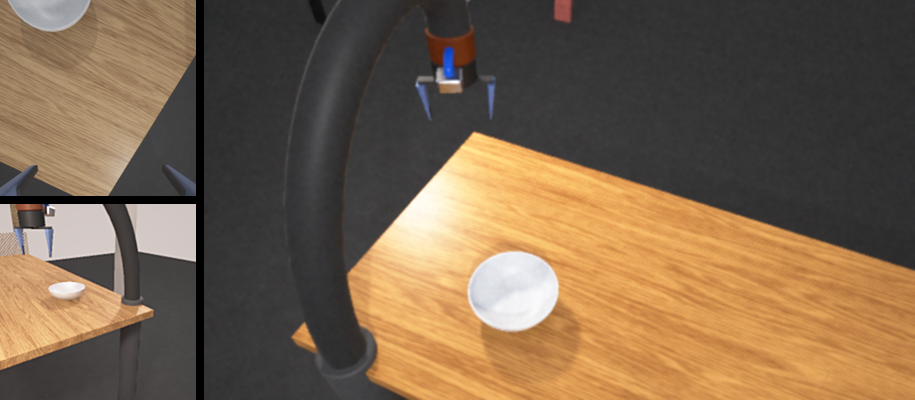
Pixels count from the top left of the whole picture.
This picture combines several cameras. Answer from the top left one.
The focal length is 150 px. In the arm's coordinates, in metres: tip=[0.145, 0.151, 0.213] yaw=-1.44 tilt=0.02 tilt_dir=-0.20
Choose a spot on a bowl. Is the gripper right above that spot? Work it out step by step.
Bowl: pixel (49, 4)
Spot straight below the gripper: (98, 116)
Offset right in the image ~ -0.092 m
Offset up in the image ~ 0.227 m
Image right, in the arm's axes = (cos(yaw), sin(yaw)) = (cos(-1.44), sin(-1.44)) = (0.130, -0.991)
Image up, in the arm's axes = (-sin(yaw), cos(yaw)) = (0.991, 0.130)
Move = offset right * image right + offset up * image up = -0.092 * (0.130, -0.991) + 0.227 * (0.991, 0.130) = (0.213, 0.121) m
New position = tip + move = (0.145, 0.151) + (0.213, 0.121) = (0.358, 0.272) m
Length of the move = sqrt(0.213**2 + 0.121**2) = 0.245 m
Lined up (within 0.02 m)? 0.245 >= 0.02, so no
